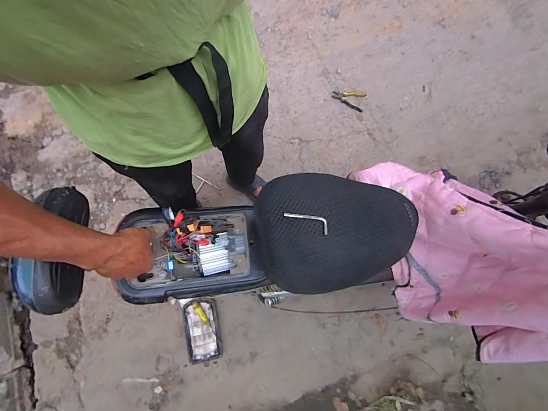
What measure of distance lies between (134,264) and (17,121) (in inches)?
61.38

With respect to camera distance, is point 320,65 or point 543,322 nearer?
point 543,322

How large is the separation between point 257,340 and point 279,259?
88.8 cm

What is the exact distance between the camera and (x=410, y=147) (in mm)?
1410

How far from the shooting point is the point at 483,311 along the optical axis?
1.845 feet

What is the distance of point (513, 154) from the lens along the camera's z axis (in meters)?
1.492

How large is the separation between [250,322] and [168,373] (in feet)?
1.366

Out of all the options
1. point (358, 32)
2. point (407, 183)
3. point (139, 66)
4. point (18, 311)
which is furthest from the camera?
point (358, 32)

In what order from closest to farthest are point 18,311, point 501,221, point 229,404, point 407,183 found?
point 501,221, point 407,183, point 229,404, point 18,311

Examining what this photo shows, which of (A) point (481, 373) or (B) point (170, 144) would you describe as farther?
(A) point (481, 373)

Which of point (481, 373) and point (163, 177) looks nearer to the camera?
point (163, 177)

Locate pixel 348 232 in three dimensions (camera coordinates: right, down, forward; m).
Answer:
(0.130, 0.046, 0.445)

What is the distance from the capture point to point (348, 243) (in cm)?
44.0

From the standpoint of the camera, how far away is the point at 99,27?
0.659 feet

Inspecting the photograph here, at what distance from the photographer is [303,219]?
17.33 inches

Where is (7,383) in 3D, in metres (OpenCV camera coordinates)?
(-1.191, 0.795, 1.149)

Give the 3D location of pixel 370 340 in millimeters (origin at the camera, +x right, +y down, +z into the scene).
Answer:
(456, 638, 1220)

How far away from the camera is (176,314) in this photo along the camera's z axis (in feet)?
3.896

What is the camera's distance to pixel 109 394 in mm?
1097

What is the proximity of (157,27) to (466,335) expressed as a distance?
5.489 ft

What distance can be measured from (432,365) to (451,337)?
172mm

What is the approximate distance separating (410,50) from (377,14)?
33.4 cm

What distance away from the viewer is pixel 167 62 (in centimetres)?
27.1
